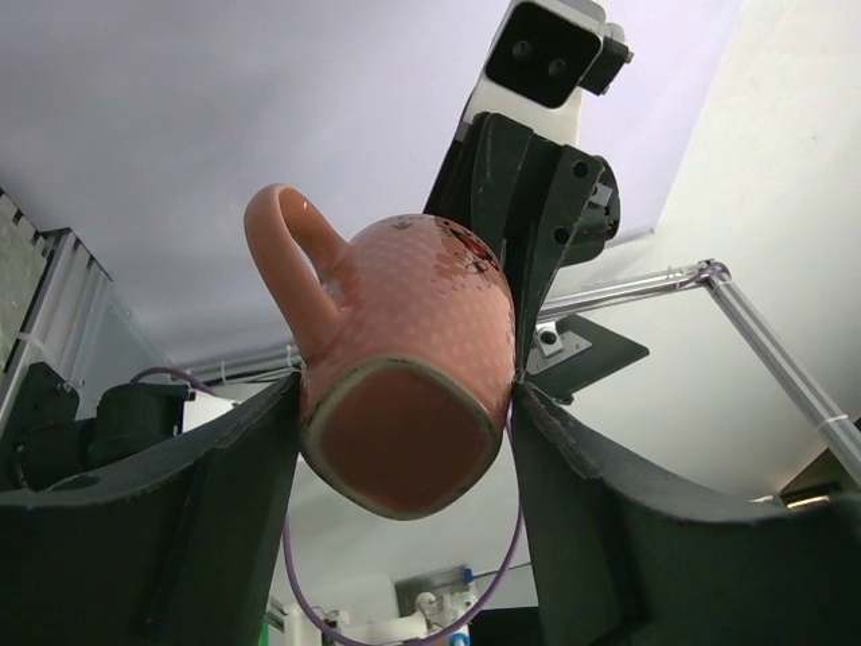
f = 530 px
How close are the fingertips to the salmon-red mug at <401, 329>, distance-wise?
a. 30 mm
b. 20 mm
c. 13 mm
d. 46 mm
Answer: a.
